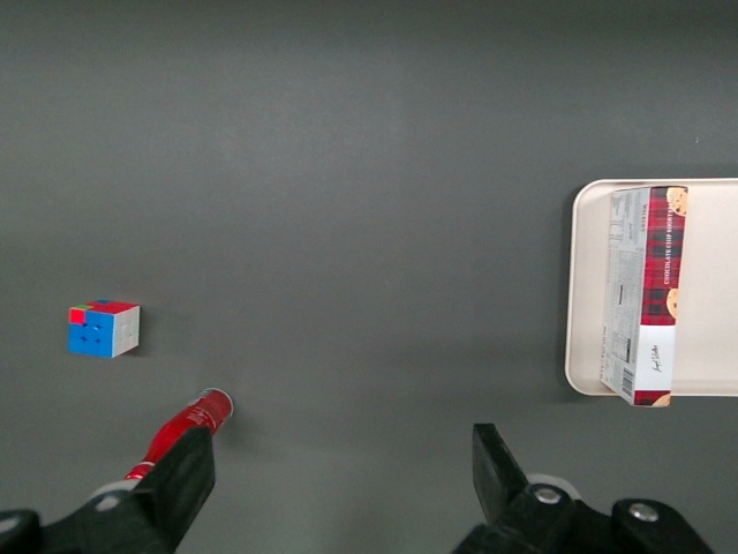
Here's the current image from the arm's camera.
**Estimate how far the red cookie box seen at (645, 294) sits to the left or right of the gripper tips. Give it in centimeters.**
I'd say 30.2 cm to the right.

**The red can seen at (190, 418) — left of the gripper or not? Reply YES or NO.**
YES.

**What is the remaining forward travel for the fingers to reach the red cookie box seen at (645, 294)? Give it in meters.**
Something like 0.307 m.

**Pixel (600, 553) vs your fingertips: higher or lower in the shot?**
Pixel (600, 553) is lower in the shot.

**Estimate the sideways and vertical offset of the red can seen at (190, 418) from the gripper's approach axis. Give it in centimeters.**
The gripper should go 19.1 cm to the left and 15.5 cm down.

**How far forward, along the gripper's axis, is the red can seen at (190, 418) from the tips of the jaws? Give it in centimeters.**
Approx. 32.0 cm.

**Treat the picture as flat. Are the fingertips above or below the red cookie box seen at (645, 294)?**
In the picture, the fingertips are below the red cookie box seen at (645, 294).

